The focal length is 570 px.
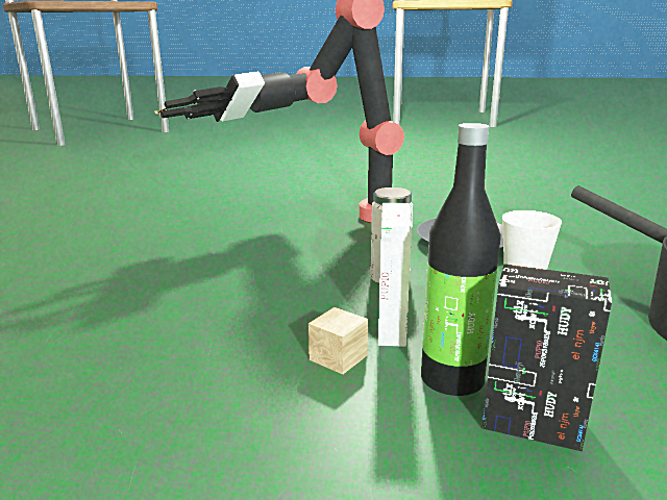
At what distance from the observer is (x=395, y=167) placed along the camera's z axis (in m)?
1.65

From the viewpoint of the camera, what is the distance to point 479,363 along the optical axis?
645 mm

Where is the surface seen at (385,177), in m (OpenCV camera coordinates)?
(0.107, -0.150, 1.175)

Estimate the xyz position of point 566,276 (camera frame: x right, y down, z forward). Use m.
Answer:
(0.227, 0.026, 0.555)

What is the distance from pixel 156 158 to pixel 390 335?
49.74 inches

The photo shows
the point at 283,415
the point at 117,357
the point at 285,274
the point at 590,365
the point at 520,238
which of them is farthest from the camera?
the point at 285,274

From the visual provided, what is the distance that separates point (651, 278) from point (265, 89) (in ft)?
2.45

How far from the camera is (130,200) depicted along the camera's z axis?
136.6 cm

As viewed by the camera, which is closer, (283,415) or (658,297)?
(283,415)

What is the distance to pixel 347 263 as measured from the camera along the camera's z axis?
100.9cm

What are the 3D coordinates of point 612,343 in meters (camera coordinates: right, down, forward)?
(0.370, 0.124, 0.756)

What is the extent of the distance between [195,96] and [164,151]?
3.119ft

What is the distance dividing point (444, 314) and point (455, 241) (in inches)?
3.40

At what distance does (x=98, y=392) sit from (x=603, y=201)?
0.77 m

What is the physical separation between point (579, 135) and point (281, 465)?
1882mm

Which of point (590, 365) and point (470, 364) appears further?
point (470, 364)

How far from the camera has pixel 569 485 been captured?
527 mm

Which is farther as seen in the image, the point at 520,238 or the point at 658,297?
the point at 520,238

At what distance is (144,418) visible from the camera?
621 mm

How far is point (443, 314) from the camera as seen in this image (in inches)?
24.48

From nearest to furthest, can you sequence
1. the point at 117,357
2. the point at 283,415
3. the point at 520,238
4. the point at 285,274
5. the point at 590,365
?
the point at 590,365
the point at 283,415
the point at 117,357
the point at 520,238
the point at 285,274

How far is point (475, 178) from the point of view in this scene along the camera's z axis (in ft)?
1.90

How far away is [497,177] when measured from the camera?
153.6cm
